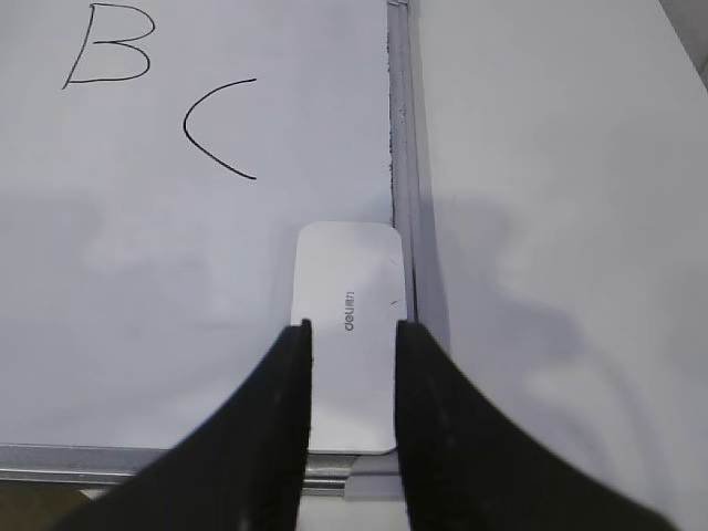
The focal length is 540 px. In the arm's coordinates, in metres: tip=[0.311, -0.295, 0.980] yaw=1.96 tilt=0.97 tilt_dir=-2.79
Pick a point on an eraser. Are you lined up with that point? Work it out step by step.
Eraser: at (345, 315)
Going straight down, the gripper lands at: (325, 479)
Error right in the image ≈ 0.009 m
Error up in the image ≈ 0.075 m
Image right, in the arm's axes = (cos(yaw), sin(yaw)) = (cos(1.96), sin(1.96)) = (-0.379, 0.925)
Image up, in the arm's axes = (-sin(yaw), cos(yaw)) = (-0.925, -0.379)
Move = error right * image right + error up * image up = 0.009 * (-0.379, 0.925) + 0.075 * (-0.925, -0.379) = (-0.073, -0.020) m
New position = tip + move = (0.311, -0.295) + (-0.073, -0.020) = (0.238, -0.315) m
Length of the move = sqrt((-0.073)^2 + (-0.020)^2) = 0.076 m
Lined up (within 0.02 m)? 0.076 >= 0.02, so no
